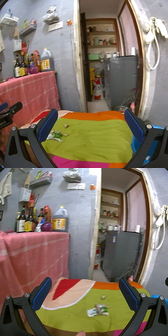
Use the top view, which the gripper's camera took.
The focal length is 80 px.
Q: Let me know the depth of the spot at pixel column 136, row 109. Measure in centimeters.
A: 84.9 cm
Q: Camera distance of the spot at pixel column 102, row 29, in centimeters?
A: 174.8 cm
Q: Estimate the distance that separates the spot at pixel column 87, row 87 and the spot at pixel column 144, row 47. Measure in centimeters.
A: 125.8 cm
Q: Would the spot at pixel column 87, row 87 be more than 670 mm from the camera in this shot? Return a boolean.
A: True
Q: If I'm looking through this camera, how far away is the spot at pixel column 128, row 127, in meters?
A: 0.260 m
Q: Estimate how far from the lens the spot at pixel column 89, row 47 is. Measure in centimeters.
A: 189.5 cm
